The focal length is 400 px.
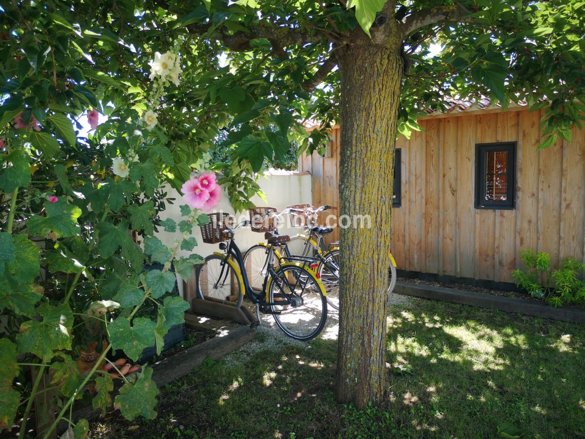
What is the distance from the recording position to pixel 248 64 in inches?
131

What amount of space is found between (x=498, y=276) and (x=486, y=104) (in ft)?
8.04

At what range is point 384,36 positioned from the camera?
250 centimetres

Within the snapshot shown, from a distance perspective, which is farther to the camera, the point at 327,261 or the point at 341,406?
the point at 327,261

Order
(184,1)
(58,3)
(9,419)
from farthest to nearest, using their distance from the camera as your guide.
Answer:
(184,1)
(58,3)
(9,419)

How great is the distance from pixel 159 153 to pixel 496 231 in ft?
18.0

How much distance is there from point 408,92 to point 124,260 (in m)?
3.33

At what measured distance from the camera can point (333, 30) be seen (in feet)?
8.42

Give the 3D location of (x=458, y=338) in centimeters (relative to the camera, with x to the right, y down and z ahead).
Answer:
(174, 125, 417)

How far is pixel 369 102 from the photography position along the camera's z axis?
2.63 meters

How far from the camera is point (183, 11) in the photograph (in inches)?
99.6

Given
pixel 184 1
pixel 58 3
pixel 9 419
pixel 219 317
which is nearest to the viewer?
pixel 9 419

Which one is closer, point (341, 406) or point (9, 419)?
point (9, 419)

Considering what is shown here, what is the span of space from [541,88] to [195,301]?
408 cm

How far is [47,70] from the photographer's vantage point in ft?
4.96

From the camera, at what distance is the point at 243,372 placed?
3.48 metres

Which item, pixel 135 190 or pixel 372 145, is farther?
pixel 372 145

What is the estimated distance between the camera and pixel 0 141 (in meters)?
1.62

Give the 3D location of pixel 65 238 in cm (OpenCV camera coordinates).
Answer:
(-99, 8, 172)

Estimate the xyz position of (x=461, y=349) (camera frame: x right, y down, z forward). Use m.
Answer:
(1.66, 1.28, 3.89)

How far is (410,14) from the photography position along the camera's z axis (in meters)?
2.77

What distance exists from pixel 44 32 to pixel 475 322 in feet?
16.0

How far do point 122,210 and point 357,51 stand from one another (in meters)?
1.79
